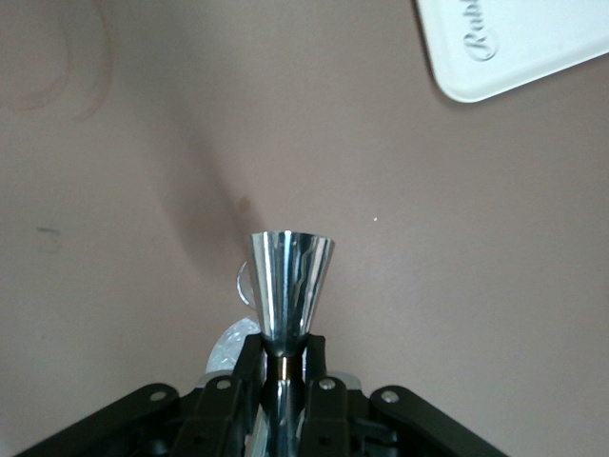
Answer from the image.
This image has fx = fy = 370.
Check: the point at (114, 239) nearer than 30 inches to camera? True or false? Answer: true
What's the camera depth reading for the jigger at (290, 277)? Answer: 6.2 inches
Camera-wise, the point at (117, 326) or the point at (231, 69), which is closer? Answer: the point at (231, 69)
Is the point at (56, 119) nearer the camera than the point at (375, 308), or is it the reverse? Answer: the point at (56, 119)
